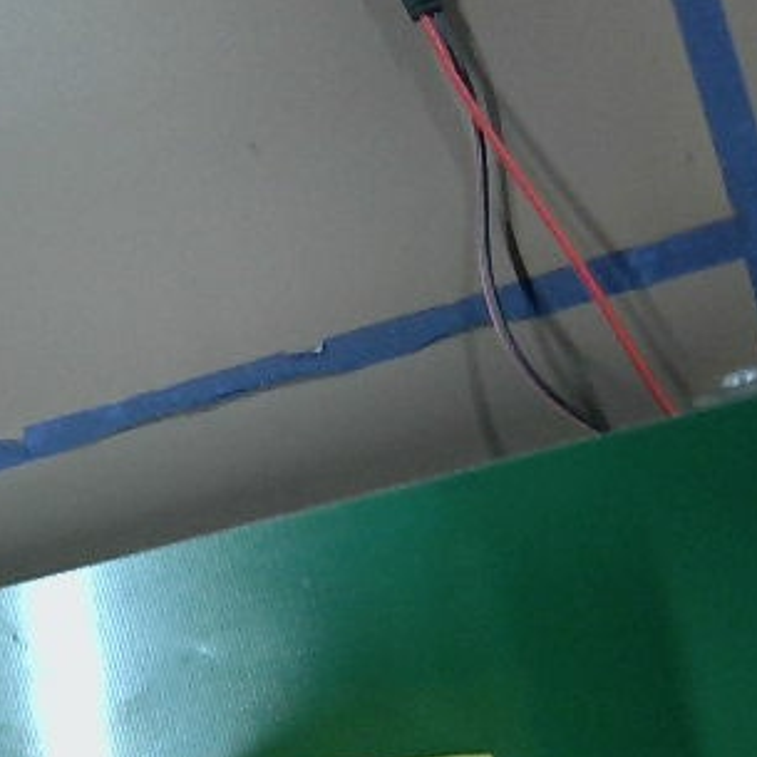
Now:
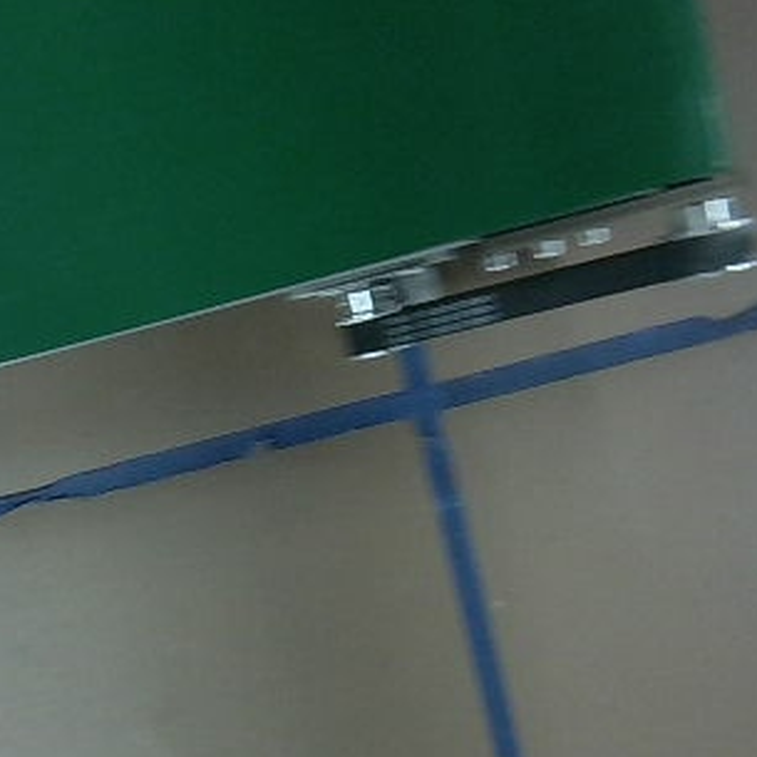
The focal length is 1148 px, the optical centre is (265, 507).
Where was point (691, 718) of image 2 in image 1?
out of view
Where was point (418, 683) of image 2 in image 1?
out of view
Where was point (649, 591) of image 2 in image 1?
out of view
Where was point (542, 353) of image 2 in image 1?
out of view
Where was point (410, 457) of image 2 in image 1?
out of view
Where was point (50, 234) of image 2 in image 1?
out of view
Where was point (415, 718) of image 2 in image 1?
out of view
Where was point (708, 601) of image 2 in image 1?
out of view
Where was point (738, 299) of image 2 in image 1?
out of view
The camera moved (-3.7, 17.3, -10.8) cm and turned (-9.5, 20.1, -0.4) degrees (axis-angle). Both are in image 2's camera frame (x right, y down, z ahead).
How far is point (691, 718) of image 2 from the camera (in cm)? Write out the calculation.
In image 1: out of view, so can't triangulate
Depth ≈ 44.3 cm
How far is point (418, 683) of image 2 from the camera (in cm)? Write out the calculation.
In image 1: out of view, so can't triangulate
Depth ≈ 43.8 cm
